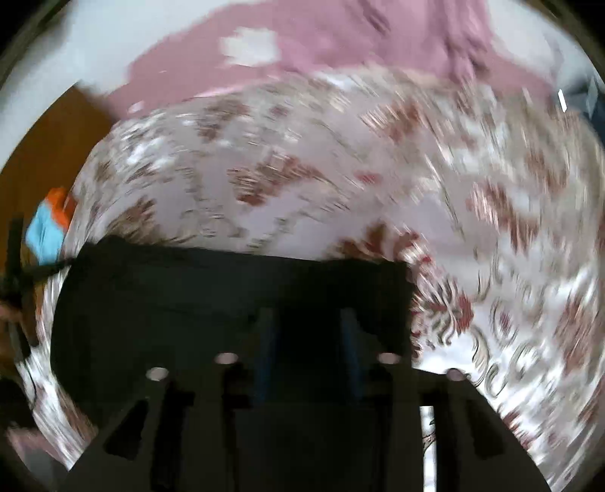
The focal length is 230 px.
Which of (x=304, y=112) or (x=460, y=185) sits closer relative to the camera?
(x=460, y=185)

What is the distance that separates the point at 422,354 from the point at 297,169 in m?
0.35

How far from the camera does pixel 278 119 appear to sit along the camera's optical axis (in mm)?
457

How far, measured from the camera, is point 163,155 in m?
0.52

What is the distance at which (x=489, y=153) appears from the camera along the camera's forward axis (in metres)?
0.34

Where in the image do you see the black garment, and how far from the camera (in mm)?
[189,295], 207 mm

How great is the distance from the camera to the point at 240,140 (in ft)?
1.51

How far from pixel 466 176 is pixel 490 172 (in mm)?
81

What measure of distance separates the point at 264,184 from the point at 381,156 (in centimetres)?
21.6

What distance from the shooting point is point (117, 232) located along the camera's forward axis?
343mm

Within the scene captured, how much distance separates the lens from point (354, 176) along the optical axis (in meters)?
0.33

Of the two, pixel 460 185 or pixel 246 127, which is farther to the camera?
pixel 246 127

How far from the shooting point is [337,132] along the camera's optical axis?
1.386 ft

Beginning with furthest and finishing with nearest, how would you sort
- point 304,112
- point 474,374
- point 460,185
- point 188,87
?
point 188,87 > point 304,112 > point 460,185 > point 474,374

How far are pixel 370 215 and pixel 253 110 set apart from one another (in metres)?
0.42

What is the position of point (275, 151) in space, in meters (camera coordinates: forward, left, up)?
(0.438, 0.059, 0.214)

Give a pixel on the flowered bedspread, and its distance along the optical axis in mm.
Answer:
[491, 227], 254 mm

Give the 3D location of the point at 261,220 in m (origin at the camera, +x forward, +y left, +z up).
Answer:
(0.329, 0.061, 0.052)

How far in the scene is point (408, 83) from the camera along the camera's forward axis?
0.47 metres
